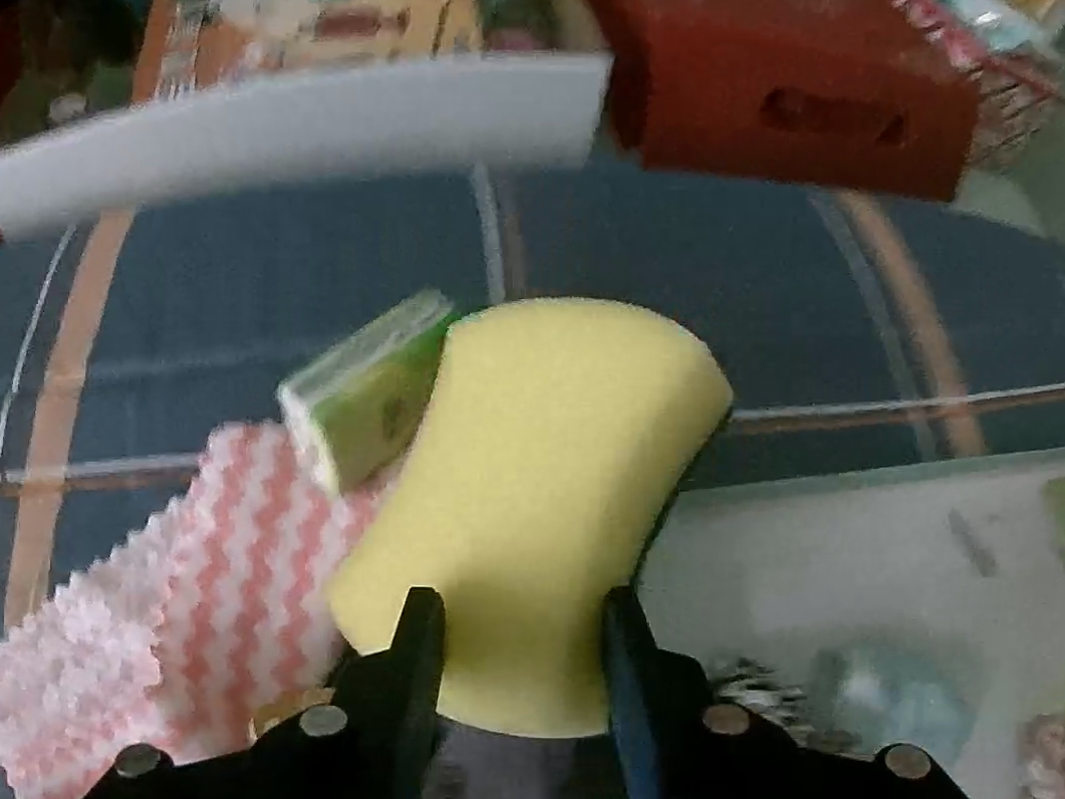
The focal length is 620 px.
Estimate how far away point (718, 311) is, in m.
0.268
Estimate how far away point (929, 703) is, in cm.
17.3
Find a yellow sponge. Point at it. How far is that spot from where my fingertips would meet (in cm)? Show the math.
Where the fingertips would meet: pixel (513, 609), depth ≈ 13.1 cm
Yellow sponge: pixel (565, 417), depth ≈ 13.5 cm
Ahead = object depth − fingertip depth = 13.5 − 13.1 = 0.4 cm
Right of the fingertips ≈ 1.1 cm
Down from the fingertips ≈ -4.2 cm
Straight-line distance = √(ahead² + right² + down²) = √(0.4² + 1.1² + (-4.2)²) = 4.4 cm
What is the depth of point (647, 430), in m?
0.134
